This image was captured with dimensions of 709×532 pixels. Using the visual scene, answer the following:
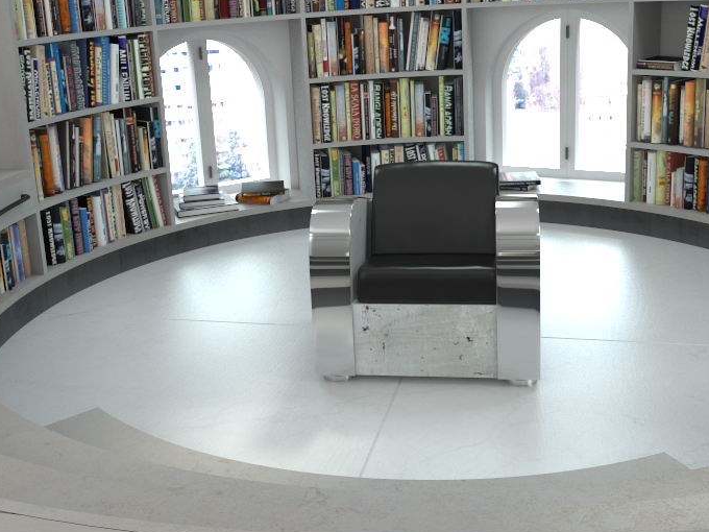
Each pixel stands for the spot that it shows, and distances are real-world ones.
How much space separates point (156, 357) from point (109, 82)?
166 cm

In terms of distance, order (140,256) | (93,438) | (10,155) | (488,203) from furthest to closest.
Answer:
1. (140,256)
2. (10,155)
3. (488,203)
4. (93,438)

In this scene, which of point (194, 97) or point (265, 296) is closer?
point (265, 296)

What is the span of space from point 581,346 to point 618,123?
26.2 meters

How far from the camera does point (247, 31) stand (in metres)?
5.50

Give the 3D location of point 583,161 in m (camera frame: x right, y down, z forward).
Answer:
(7.03, -3.24, 28.71)

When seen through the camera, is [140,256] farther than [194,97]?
No

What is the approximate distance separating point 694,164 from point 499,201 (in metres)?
1.99

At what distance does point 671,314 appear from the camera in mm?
4027

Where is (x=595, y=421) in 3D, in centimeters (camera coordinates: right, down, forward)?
(79, 51, 315)

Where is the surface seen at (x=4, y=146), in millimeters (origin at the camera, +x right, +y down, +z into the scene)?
(-1636, -556, 4215)

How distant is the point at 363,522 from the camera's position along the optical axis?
1.71 metres

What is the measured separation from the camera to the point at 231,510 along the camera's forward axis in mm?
1761

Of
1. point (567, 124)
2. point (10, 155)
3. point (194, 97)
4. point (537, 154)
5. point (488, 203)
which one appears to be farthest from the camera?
point (537, 154)

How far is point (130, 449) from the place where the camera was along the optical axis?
2.72 m

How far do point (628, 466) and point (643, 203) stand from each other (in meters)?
2.85

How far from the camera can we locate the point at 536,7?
547cm

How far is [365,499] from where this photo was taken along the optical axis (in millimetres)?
2105

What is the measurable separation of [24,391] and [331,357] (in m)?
1.19

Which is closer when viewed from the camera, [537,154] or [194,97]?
[194,97]

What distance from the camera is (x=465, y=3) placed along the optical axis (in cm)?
525

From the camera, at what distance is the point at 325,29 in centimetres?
534

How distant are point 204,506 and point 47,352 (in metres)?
2.37
